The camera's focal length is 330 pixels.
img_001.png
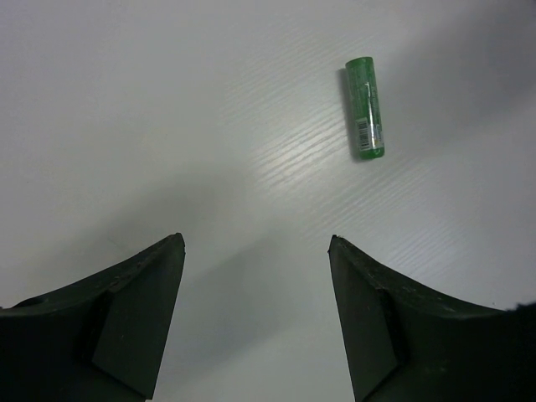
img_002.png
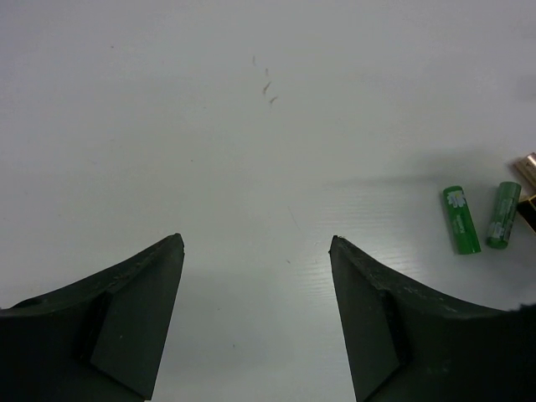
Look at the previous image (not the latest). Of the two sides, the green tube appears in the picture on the right.
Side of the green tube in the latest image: right.
